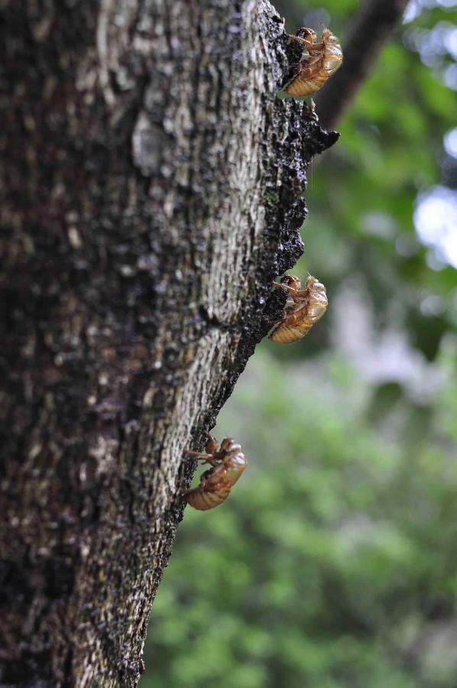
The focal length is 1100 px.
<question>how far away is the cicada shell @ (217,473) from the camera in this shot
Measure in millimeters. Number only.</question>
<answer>370</answer>
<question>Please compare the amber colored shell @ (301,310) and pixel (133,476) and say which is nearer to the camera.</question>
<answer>pixel (133,476)</answer>
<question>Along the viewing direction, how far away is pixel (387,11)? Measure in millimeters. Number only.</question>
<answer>509</answer>
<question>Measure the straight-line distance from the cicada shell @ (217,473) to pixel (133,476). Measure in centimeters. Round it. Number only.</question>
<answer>9</answer>
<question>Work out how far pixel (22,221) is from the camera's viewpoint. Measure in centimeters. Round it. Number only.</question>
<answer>26</answer>
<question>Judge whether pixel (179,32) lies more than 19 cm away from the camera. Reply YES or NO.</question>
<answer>YES</answer>
